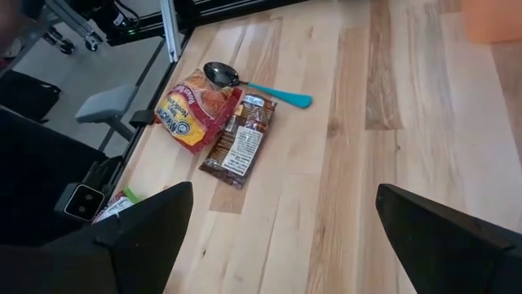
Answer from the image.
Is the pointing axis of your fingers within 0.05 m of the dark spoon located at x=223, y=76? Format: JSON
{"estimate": false}

